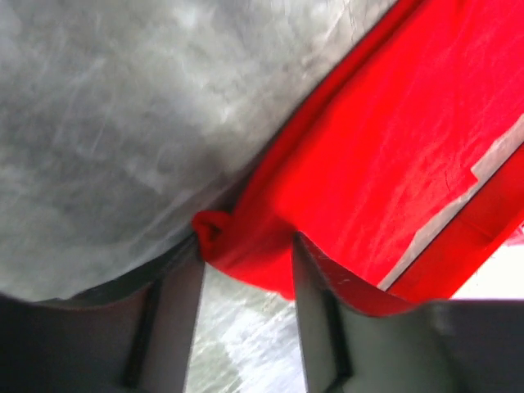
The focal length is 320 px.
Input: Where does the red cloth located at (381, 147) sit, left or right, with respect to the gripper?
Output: right
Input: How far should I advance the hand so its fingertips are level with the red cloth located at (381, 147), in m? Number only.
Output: 0.057
